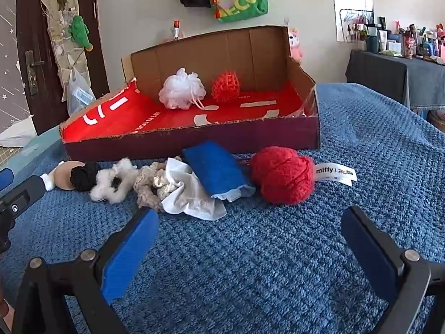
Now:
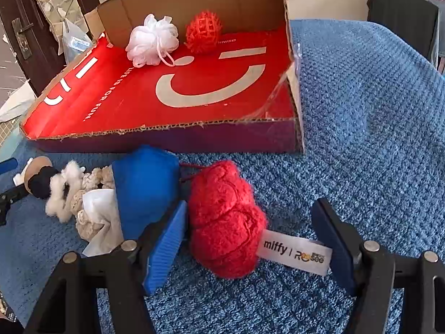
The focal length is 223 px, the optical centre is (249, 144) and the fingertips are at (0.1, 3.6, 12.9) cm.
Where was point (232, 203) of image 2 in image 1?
[290, 155]
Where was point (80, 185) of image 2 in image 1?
[138, 173]
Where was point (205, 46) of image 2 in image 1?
[229, 97]
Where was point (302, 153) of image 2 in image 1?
[319, 148]
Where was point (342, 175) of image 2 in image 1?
[348, 154]
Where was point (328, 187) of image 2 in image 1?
[341, 160]
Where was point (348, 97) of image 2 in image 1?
[341, 123]
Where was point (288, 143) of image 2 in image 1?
[312, 138]
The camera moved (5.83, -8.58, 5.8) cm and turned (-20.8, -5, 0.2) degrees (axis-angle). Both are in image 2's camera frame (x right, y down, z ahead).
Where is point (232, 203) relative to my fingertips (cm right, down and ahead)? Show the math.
In image 1: (290, 155)
Lens distortion: small
Corrected for the turn = (290, 155) rotated by (20.8, 5, -0.2) degrees = (313, 71)
Disparity in y = 71 - 203 = -132 px
Pixels from centre = 71 - 144 = -73 px
Depth = (focal length · move down - pixels from centre · move ahead) / disparity = (223 · (-8.58) - (-73) · 5.8) / (-132) = (-1913.34 - (-423.4)) / (-132) = -1489.94 / (-132) = 11.3 cm
Right of the camera = (x - centre x) · depth / focal length = (232 - 249) · 11.3 / 223 = -0.9 cm
Down from the camera = (y - centre y) · depth / focal length = (203 - 144) · 11.3 / 223 = 3.0 cm
Offset = (right, down, depth) - fingertips = (-0.9, 3.0, 11.3) - (0.1, 3.6, 12.9) = (-1.0, -0.6, -1.6) cm
Between the fingers? yes
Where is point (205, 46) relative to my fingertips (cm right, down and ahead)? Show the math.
In image 1: (229, 97)
Lens distortion: too large to triangulate
Estimated depth ≈ 28.9 cm
Right of the camera ≈ -6.2 cm
Down from the camera ≈ -13.9 cm
Offset = (right, down, depth) - fingertips = (-6.2, -13.9, 28.9) - (0.1, 3.6, 12.9) = (-6.3, -17.5, 16.0) cm
Between the fingers? no
